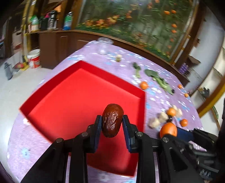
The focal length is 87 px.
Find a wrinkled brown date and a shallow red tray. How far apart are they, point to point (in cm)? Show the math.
Wrinkled brown date: at (112, 119), depth ≈ 10.7 cm
Shallow red tray: at (78, 90), depth ≈ 21.4 cm
Difference in the image plane ≈ 9.7 cm
Depth difference = 21.4 − 10.7 = 10.7 cm
Total distance = √(difference in the image plane² + depth difference²) = √(9.7² + 10.7²) = 14.4 cm
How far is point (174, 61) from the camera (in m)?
1.217
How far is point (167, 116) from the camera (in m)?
0.233
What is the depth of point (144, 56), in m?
1.226
